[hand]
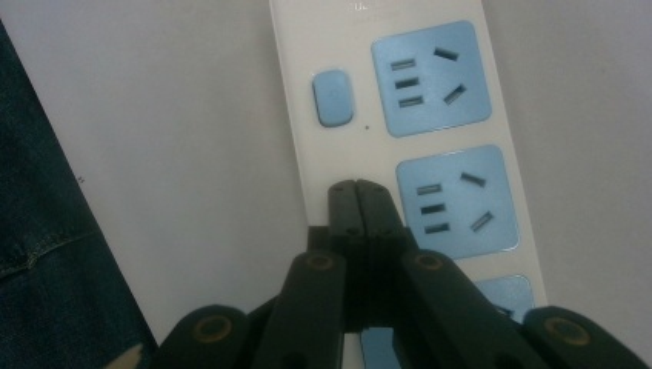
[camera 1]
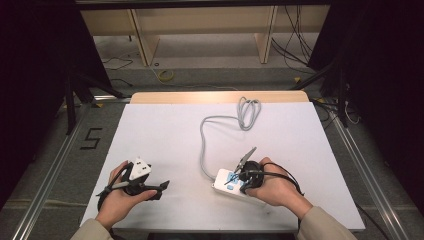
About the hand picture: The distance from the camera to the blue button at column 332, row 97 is 4.3 in.
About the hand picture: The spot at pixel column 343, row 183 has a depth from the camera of 4.3 in.
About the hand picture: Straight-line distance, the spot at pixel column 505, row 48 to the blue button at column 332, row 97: 3.2 in.
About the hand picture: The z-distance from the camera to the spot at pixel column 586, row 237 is 5.1 in.
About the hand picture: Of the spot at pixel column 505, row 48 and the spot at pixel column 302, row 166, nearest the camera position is the spot at pixel column 302, row 166.
